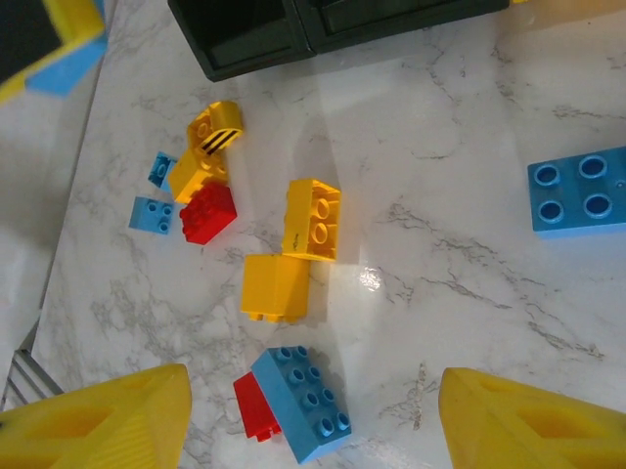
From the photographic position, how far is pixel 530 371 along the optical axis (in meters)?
0.174

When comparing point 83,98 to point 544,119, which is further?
point 83,98

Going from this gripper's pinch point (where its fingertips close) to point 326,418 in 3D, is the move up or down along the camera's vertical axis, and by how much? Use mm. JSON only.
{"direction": "down", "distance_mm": 64}

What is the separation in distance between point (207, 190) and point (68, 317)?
332 millimetres

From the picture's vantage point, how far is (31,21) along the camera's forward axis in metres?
0.139

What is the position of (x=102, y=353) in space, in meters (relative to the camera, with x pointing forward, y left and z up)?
(0.430, 0.237, -0.130)

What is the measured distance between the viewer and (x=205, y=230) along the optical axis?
1.064ft

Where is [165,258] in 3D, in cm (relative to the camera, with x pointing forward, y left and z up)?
(38.1, 14.6, -2.1)

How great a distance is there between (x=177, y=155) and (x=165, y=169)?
1.55 inches

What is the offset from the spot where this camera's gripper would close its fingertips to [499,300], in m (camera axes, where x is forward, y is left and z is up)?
(0.094, -0.091, 0.005)

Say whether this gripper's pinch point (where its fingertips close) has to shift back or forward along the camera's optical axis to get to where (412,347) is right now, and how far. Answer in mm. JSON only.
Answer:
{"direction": "forward", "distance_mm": 117}

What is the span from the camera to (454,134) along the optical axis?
0.712 feet

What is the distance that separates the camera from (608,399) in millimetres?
156

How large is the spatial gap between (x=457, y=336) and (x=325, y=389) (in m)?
0.085

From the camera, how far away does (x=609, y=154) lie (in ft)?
0.503

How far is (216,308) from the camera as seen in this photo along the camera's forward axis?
32.0 centimetres

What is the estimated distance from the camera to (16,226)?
59.2 centimetres

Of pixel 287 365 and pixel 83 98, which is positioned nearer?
pixel 287 365

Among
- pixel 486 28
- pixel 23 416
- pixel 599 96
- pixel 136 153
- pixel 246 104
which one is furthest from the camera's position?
pixel 136 153

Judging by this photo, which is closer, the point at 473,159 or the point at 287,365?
the point at 473,159

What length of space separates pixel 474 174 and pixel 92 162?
1.746ft

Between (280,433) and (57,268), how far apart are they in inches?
18.65

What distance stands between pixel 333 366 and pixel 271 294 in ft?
0.195

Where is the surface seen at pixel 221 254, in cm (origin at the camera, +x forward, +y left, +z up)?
(32.8, 7.8, -1.4)

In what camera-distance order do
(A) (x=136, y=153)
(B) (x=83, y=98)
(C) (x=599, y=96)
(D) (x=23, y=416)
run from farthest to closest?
(B) (x=83, y=98), (A) (x=136, y=153), (C) (x=599, y=96), (D) (x=23, y=416)

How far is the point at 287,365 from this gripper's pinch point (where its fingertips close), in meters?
0.147

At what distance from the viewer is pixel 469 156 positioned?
20.9 cm
